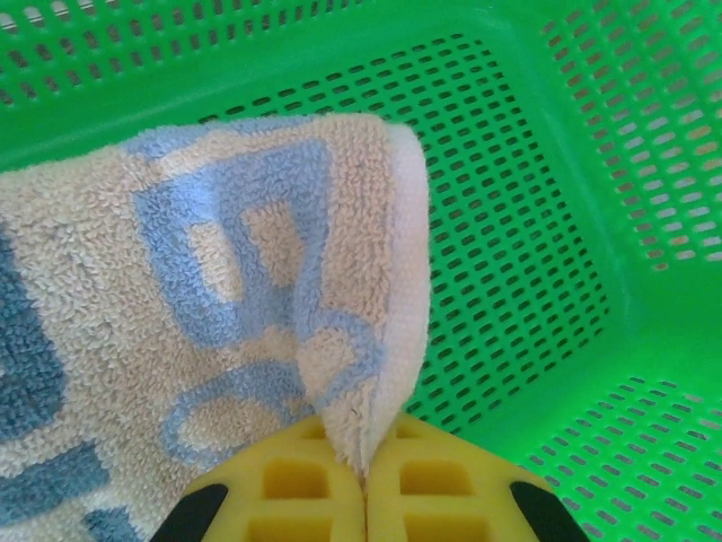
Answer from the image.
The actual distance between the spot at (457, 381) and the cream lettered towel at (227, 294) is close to 11.9 cm.
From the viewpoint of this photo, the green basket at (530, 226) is 21.6 cm away.
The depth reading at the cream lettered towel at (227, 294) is 12.2 cm.
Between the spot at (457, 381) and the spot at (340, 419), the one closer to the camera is the spot at (340, 419).
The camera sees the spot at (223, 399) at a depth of 12.8 cm.
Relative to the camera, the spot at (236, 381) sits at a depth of 12.7 cm.
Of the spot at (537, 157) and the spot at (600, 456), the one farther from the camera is the spot at (537, 157).
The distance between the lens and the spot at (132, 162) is 11.8 cm.
